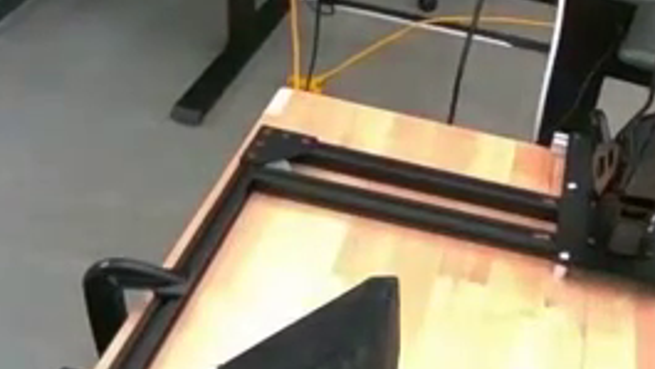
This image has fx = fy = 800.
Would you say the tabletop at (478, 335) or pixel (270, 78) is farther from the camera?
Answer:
pixel (270, 78)
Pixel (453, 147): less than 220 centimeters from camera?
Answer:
yes
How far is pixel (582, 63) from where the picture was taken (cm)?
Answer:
97.9
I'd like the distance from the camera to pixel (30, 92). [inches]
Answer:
91.5
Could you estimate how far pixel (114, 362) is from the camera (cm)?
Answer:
64.2
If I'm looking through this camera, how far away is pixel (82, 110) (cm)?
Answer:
228.1
